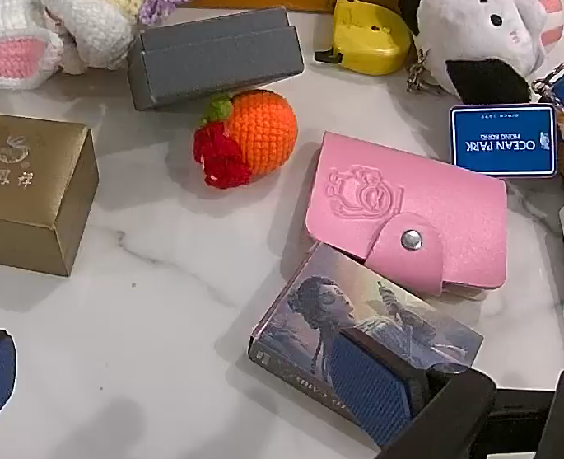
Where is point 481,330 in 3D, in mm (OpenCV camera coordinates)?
(97, 49, 285)

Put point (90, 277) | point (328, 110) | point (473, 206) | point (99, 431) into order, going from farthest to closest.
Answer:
1. point (328, 110)
2. point (473, 206)
3. point (90, 277)
4. point (99, 431)

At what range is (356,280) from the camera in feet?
0.860

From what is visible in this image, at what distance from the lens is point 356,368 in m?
0.134

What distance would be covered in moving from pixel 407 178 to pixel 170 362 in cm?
14.3

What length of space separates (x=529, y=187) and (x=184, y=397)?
0.223 metres

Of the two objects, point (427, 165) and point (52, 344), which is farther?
point (427, 165)

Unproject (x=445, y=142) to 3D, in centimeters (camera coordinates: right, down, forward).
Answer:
(9.5, -4.8, 34.5)

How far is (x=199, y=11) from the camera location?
381mm

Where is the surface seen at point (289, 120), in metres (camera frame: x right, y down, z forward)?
(0.004, -0.052, 0.292)

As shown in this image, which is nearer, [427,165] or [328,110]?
[427,165]

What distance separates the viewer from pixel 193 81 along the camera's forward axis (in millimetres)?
265

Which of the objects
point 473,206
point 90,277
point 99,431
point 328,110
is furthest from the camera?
point 328,110

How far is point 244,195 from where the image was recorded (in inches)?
12.07

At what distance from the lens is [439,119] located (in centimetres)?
35.3

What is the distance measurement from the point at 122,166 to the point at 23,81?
2.65 inches

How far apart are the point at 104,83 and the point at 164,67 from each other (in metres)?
0.090

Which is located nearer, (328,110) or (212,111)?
(212,111)

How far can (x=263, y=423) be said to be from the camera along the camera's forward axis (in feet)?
0.815

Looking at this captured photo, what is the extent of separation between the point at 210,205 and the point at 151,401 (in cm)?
10.2

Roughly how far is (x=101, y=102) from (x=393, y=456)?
293 mm

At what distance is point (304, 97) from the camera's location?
0.348 m

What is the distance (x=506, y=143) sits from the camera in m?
0.315
